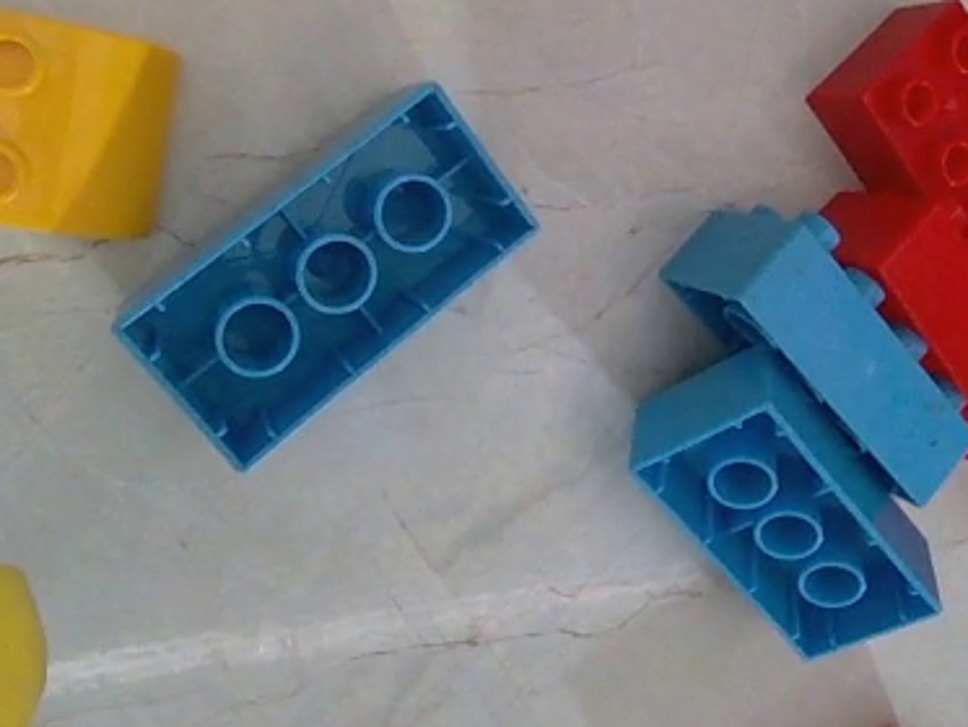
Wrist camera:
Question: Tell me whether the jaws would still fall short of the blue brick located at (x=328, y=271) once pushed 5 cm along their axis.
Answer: yes

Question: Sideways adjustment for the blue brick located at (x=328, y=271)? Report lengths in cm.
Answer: About 3.6 cm left, I think.

